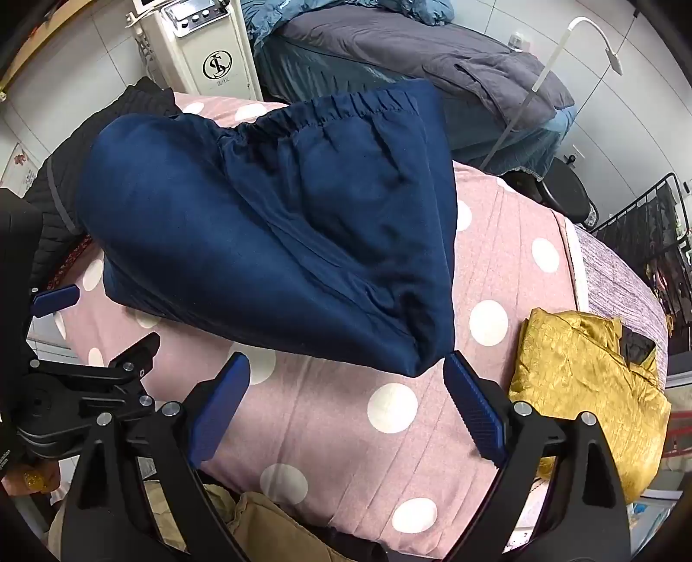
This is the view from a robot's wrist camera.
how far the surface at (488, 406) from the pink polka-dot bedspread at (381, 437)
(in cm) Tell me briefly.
Roughly 23.4 centimeters.

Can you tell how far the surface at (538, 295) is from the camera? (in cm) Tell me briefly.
It's roughly 32.2 centimeters from the lens.

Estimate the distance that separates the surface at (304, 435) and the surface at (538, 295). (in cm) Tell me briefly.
37.4 centimeters or so.

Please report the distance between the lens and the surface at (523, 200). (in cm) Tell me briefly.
Around 37.8 centimeters.

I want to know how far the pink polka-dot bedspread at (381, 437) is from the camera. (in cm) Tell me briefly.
Close to 26.4 centimeters.

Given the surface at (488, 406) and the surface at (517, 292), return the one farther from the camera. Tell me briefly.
The surface at (517, 292) is the farther one.

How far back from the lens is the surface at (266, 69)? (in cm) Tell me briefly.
Around 109.2 centimeters.

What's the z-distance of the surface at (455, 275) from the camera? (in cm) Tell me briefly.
Roughly 33.2 centimeters from the viewpoint.

